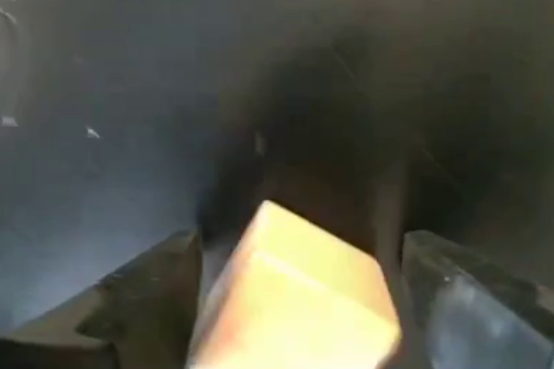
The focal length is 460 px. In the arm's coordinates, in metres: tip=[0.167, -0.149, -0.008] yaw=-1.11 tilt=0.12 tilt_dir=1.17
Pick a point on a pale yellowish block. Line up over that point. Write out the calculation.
Pale yellowish block: pixel (292, 328)
Where the gripper would land: (308, 250)
Error right in the picture ≈ -0.003 m
Error up in the picture ≈ -0.002 m
Picture right, in the arm's axes = (cos(yaw), sin(yaw)) = (cos(-1.11), sin(-1.11)) = (0.445, -0.896)
Picture up, in the arm's axes = (-sin(yaw), cos(yaw)) = (0.896, 0.445)
Move = error right * picture right + error up * picture up = -0.003 * (0.445, -0.896) + (-0.002) * (0.896, 0.445) = (-0.003, 0.002) m
Target = tip + move = (0.167, -0.149) + (-0.003, 0.002) = (0.164, -0.147) m
Length of the move = sqrt((-0.003)^2 + 0.002^2) = 0.004 m
Lined up before moving (within 0.02 m)? 0.004 < 0.02, so yes
